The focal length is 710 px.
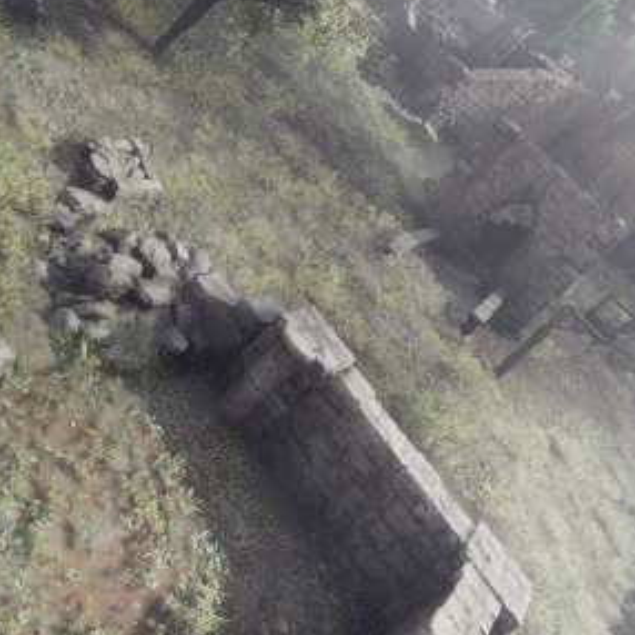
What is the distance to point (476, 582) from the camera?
11127mm

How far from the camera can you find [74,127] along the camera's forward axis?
48.3 ft

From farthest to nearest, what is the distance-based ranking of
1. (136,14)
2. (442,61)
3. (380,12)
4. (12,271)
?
1. (380,12)
2. (442,61)
3. (136,14)
4. (12,271)

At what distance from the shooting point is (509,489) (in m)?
17.3

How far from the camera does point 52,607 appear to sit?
8.87 m

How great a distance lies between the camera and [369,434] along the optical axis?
40.2ft

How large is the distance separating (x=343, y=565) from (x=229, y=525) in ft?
7.78

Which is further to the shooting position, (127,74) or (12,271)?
(127,74)

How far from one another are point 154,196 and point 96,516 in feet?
23.4

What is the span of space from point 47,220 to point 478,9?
73763mm

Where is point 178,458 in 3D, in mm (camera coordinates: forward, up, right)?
(11544, -2077, -2137)

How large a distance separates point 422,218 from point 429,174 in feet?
25.6

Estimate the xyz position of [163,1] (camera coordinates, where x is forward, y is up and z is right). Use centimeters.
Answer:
(2279, 1078, -521)

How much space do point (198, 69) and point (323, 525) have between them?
537 inches

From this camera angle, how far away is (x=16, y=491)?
9300 mm

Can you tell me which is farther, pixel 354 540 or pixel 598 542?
pixel 598 542

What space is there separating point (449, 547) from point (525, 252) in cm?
1593

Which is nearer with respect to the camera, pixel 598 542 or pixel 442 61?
pixel 598 542

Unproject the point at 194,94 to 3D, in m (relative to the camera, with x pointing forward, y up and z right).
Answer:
(20.21, 6.66, -3.61)

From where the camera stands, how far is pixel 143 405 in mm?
11697

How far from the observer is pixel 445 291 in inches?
934

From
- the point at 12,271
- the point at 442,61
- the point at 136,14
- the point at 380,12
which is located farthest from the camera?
the point at 380,12

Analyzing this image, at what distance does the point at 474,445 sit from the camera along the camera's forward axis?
56.6 ft
